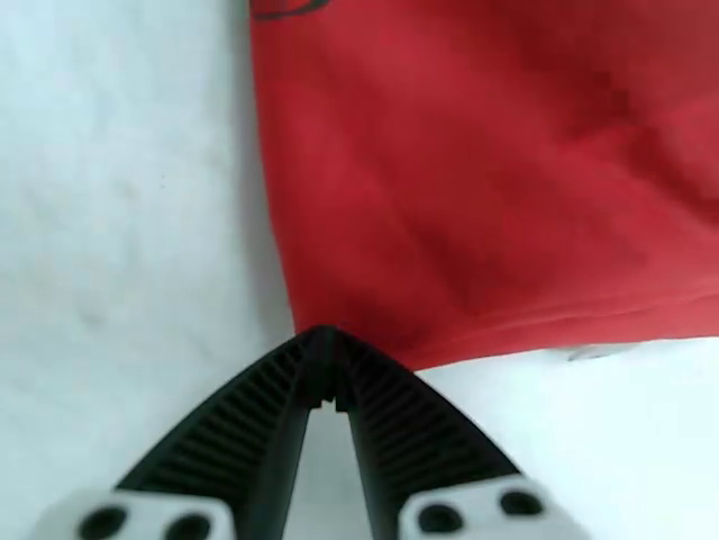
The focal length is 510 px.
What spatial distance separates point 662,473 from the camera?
18.2 cm

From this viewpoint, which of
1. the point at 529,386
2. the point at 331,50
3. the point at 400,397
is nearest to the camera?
the point at 400,397

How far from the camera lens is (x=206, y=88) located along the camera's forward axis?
0.143 m

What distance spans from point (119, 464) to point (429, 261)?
110 mm

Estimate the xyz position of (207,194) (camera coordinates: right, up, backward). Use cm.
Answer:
(-4.4, 2.2, -14.6)

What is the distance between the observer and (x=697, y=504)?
0.611 feet

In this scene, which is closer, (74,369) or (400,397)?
(400,397)

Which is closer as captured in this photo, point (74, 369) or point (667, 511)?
point (74, 369)

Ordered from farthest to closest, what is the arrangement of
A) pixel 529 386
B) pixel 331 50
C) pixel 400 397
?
1. pixel 529 386
2. pixel 331 50
3. pixel 400 397

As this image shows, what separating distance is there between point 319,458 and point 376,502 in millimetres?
83

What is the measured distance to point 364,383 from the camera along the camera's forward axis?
10.9 cm

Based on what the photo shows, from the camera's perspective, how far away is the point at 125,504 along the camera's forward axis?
0.073 meters

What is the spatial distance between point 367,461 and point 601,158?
4.00 inches

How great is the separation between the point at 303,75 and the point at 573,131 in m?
0.074

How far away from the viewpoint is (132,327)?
0.148 meters

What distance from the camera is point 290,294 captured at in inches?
5.61

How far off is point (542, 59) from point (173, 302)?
12.3cm

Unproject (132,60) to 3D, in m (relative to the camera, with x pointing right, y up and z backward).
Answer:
(-0.062, 0.057, -0.139)

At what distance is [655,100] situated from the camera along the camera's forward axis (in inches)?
5.20

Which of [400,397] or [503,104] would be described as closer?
[400,397]

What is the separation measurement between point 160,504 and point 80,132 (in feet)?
0.355

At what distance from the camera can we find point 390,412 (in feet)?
0.327

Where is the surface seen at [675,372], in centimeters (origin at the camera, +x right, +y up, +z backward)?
(11.0, -3.6, -17.8)
